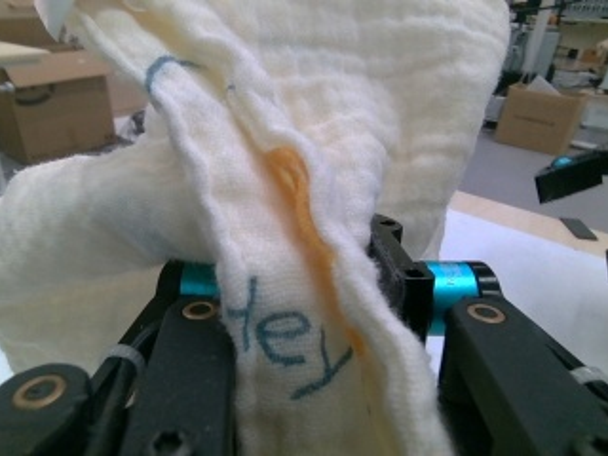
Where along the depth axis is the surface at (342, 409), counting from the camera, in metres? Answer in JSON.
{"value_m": 0.074}
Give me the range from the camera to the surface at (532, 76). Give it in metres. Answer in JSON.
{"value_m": 3.061}
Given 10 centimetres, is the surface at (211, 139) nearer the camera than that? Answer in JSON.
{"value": true}
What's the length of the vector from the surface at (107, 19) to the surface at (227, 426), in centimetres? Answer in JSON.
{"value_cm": 8.6}
